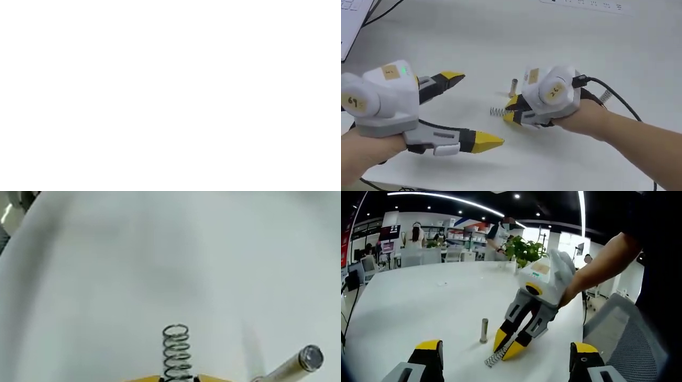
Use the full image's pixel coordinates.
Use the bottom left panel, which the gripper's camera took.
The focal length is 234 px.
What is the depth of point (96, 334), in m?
0.14
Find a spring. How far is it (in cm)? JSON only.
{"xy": [176, 347], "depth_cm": 13.9}
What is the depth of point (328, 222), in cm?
25.7
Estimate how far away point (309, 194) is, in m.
0.30
